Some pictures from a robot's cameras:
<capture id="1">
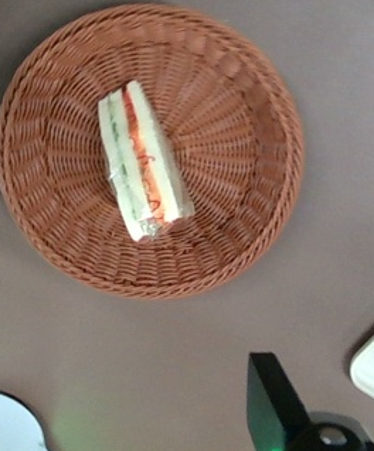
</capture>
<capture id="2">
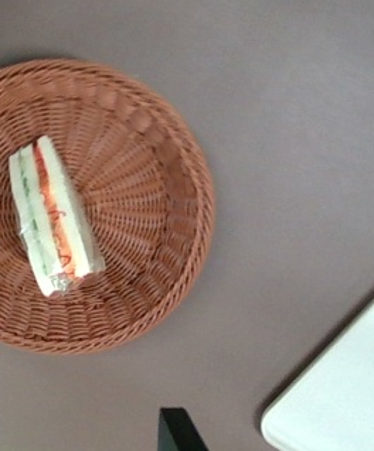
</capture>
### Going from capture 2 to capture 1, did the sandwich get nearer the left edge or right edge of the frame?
right edge

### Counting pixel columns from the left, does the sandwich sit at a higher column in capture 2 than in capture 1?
no

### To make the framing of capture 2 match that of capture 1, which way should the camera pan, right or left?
left

